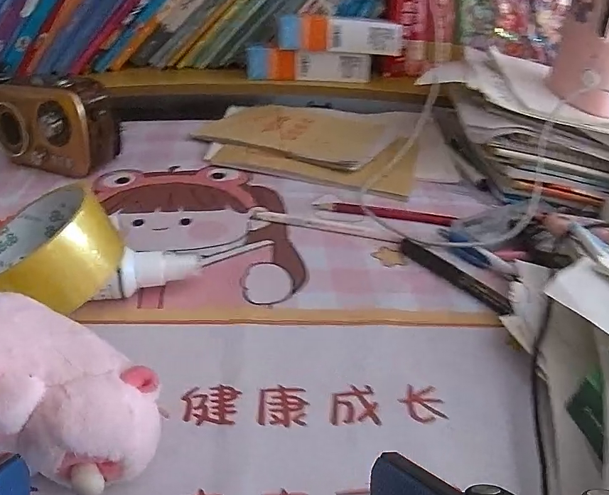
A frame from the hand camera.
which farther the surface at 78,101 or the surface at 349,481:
the surface at 78,101
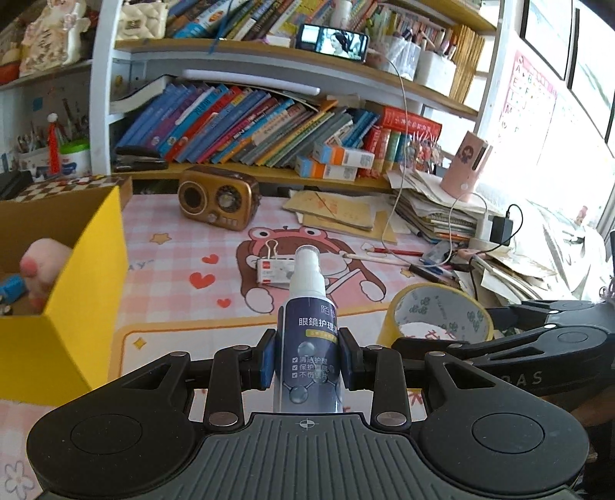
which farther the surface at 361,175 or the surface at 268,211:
the surface at 361,175
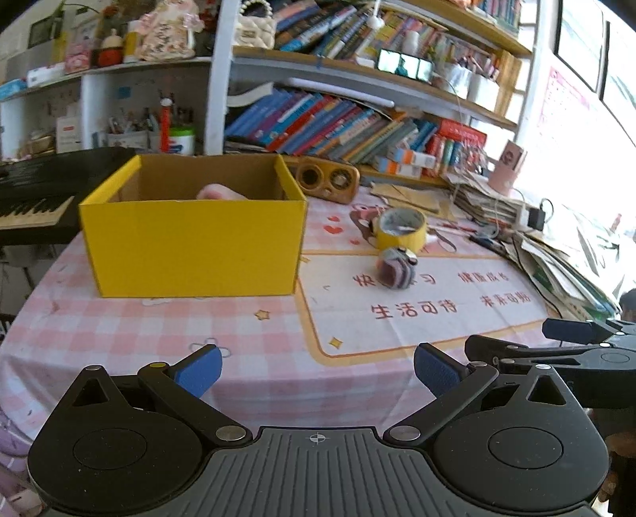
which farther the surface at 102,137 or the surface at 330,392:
the surface at 102,137
